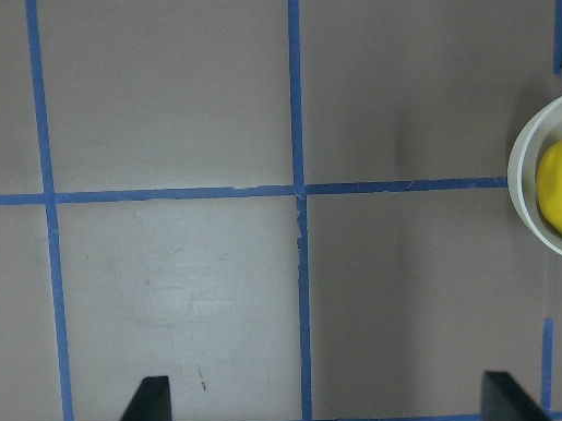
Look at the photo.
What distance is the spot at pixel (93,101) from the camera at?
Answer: 47.4 centimeters
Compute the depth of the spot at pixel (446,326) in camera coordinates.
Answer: 50.1 centimeters
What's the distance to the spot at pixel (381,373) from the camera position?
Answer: 50.8 centimeters
